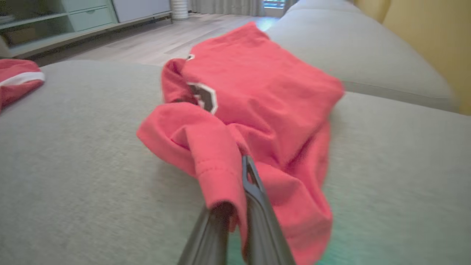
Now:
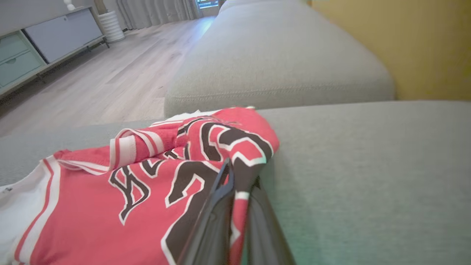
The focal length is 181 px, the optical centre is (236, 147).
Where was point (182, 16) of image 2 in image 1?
[245, 10]
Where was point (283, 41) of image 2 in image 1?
[355, 43]
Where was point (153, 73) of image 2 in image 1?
hidden
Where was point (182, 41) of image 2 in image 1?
hidden
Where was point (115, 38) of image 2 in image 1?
[180, 16]
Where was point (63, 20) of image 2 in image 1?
out of view
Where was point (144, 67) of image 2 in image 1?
hidden
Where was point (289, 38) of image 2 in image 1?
[361, 42]
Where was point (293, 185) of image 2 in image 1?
[369, 135]
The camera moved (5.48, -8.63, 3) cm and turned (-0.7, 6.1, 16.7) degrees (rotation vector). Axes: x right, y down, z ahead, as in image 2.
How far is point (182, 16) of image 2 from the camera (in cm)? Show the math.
In image 1: (245, 10)
Lens distortion: small
With the camera's turn undone = (245, 10) rotated by (0.7, -6.1, -16.7) degrees = (185, 11)
Parallax in y = 11 - 16 = -5 px, too small to triangulate
Estimated depth ≈ 291.4 cm
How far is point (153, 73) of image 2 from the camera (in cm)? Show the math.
In image 1: hidden, so can't triangulate
Estimated depth ≈ 145.8 cm
